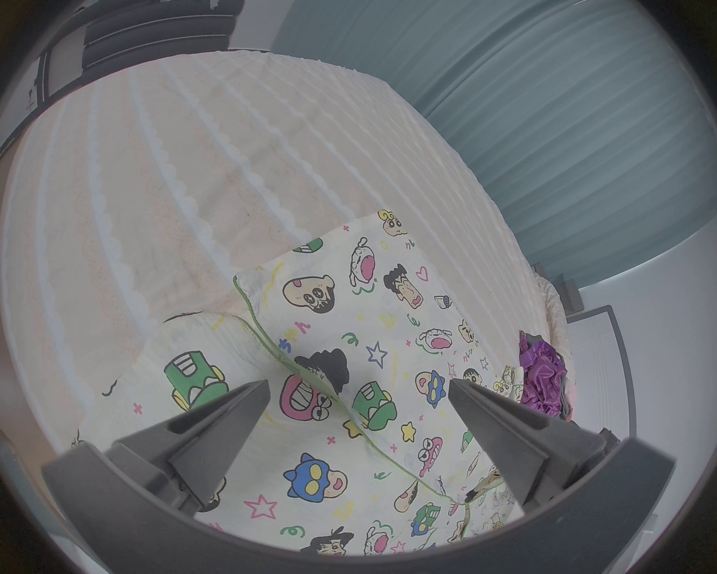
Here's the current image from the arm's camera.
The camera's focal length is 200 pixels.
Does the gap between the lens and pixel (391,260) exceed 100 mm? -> Yes
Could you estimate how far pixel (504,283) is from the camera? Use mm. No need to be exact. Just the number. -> 508
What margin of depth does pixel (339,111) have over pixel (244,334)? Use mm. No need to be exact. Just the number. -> 207
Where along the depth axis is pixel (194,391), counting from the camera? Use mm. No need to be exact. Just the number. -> 97
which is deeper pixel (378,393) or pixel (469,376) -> pixel (469,376)
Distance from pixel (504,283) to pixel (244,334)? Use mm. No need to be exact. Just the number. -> 644
